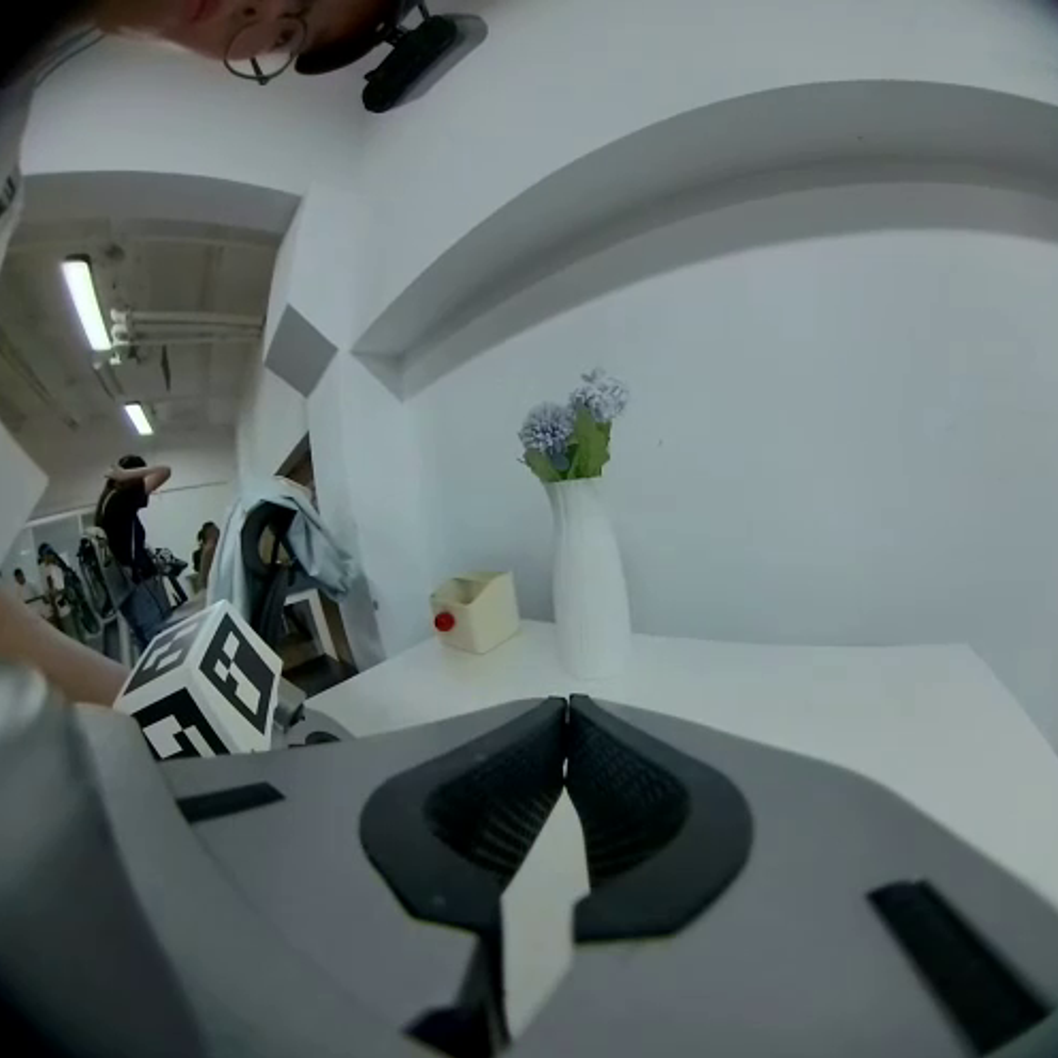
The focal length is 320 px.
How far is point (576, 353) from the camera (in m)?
0.572
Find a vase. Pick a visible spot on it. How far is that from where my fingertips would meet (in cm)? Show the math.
Where the fingertips would meet: at (556, 686), depth ≈ 10.7 cm
Vase: at (589, 581), depth ≈ 36.6 cm
Ahead = object depth - fingertip depth = 36.6 - 10.7 = 25.9 cm
Right of the fingertips ≈ 2.2 cm
Down from the fingertips ≈ 0.0 cm
Total distance = sqrt(ahead^2 + right^2 + down^2) = sqrt(25.9^2 + 2.2^2 + 0.0^2) = 26.0 cm
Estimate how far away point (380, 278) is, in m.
0.621
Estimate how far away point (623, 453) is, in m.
0.563
